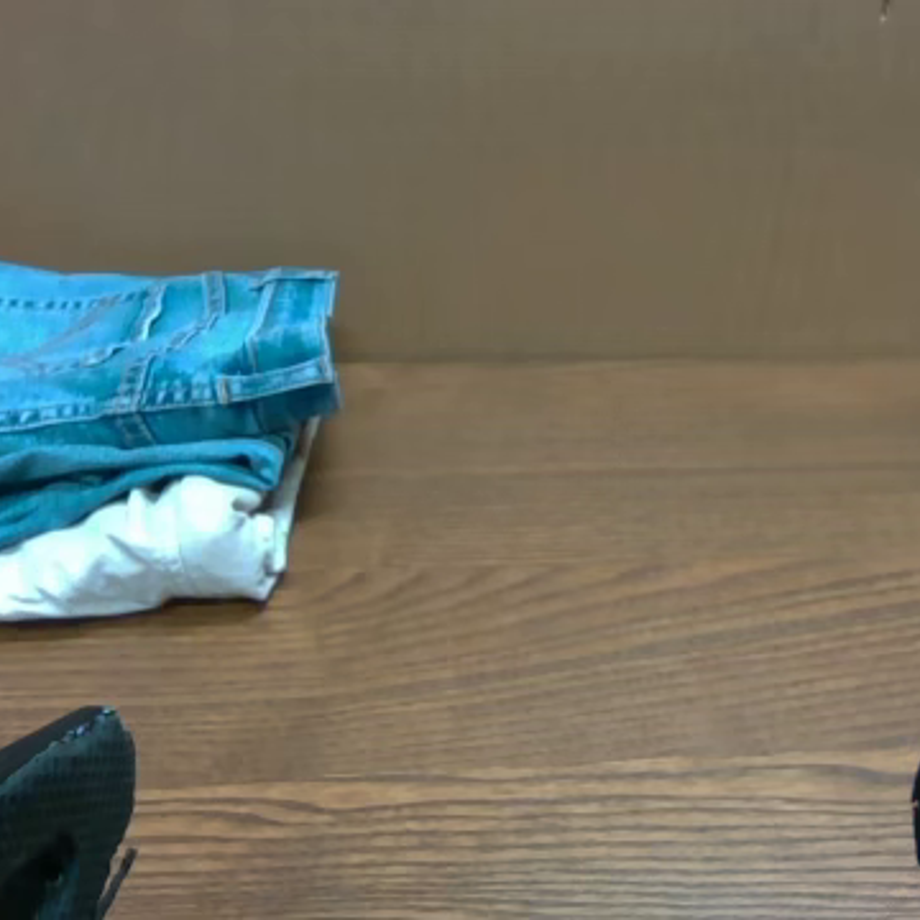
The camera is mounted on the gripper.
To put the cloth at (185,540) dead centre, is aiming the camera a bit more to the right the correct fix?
No.
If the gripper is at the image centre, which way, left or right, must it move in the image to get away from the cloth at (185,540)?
Right.
